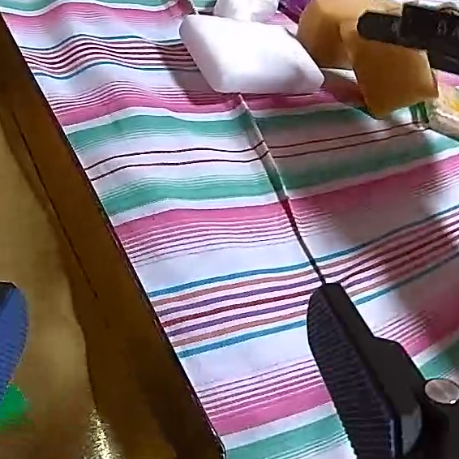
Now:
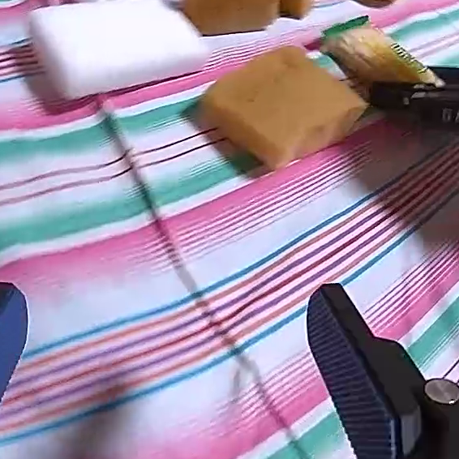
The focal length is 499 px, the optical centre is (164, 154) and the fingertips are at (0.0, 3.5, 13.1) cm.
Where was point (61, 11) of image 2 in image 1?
[209, 20]
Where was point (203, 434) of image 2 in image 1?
[293, 380]
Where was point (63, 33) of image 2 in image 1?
[213, 37]
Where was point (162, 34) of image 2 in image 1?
[290, 57]
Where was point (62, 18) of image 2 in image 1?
[211, 25]
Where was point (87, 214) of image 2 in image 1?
[227, 186]
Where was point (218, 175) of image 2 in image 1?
[331, 174]
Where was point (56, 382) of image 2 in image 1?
[195, 314]
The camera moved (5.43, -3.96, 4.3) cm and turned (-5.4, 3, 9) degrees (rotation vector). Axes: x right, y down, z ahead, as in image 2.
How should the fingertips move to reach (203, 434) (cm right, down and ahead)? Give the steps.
In image 1: (293, 380)
Lens distortion: too large to triangulate
Depth ≈ 17.0 cm
Right of the camera ≈ 1.5 cm
Down from the camera ≈ 10.7 cm
Offset = (right, down, depth) - fingertips = (1.5, 10.7, 17.0) - (0.0, 3.5, 13.1) = (1.5, 7.2, 3.9) cm
Would the fingertips close on that exact spot? no
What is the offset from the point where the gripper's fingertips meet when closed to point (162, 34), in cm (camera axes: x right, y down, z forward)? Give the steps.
In image 1: (290, 57)
Lens distortion: small
Corrected for the turn = (290, 57) rotated by (5.4, -3, -9) degrees = (245, -8)
Parallax in x = 245 - 162 = 83 px
Pixels from centre = 245 - 164 = 81 px
Depth = (focal length × move right - pixels from centre × move ahead) / parallax = (499 × 5.43 - 81 × 4.3) / 83 = (2709.57 - 348.3) / 83 = 2361.27 / 83 = 28.4 cm
Right of the camera ≈ -0.1 cm
Down from the camera ≈ -7.0 cm
Offset = (right, down, depth) - fingertips = (-0.1, -7.0, 28.4) - (0.0, 3.5, 13.1) = (-0.1, -10.5, 15.3) cm
Would the fingertips close on that exact spot? no
